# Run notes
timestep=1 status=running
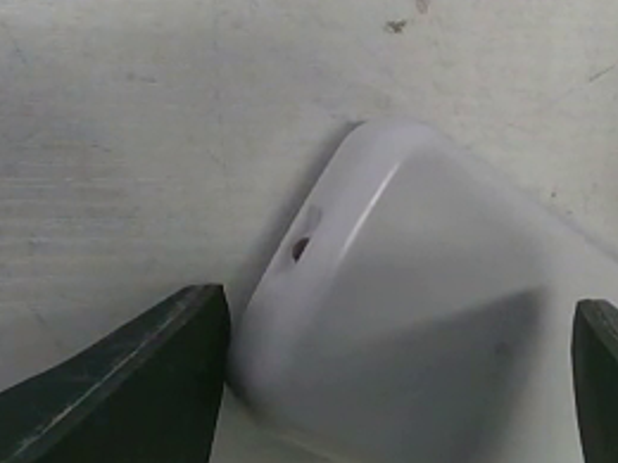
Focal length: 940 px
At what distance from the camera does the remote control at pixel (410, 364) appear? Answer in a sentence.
It's about 15.0 centimetres away.

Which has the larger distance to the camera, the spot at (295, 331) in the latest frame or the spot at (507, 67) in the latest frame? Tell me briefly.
The spot at (507, 67) in the latest frame.

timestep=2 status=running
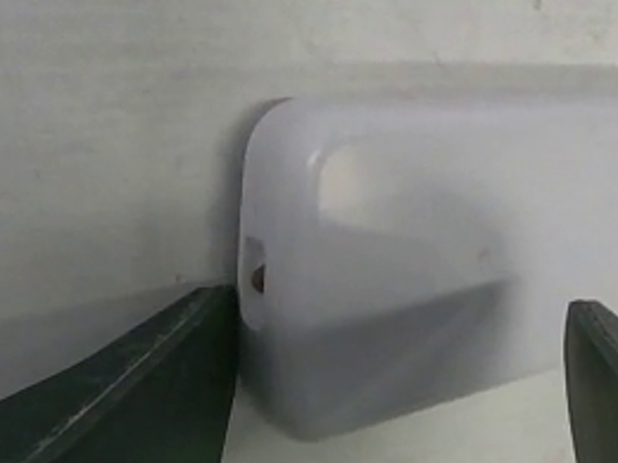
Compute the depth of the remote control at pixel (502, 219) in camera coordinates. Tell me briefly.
Around 15.8 centimetres.

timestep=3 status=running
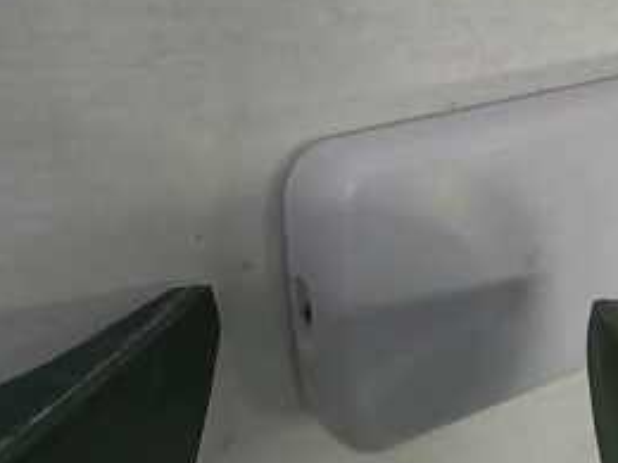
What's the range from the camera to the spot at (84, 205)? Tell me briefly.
Estimated at 14.3 centimetres.

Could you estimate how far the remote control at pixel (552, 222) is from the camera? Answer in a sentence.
It's roughly 16.1 centimetres from the lens.

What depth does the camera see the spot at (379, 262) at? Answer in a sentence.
The depth is 14.8 centimetres.

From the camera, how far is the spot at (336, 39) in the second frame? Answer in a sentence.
It's about 15.4 centimetres away.

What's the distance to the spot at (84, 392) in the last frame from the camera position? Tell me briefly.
About 10.4 centimetres.

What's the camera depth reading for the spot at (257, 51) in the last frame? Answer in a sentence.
The spot at (257, 51) in the last frame sits about 14.8 centimetres away.

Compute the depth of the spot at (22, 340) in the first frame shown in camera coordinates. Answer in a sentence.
It's about 14.5 centimetres away.

